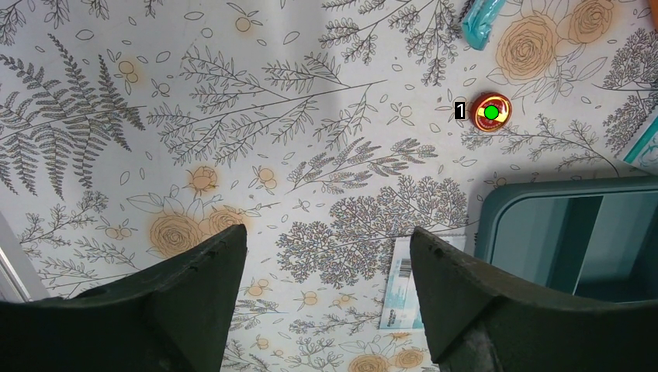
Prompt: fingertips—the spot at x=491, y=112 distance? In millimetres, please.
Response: 149

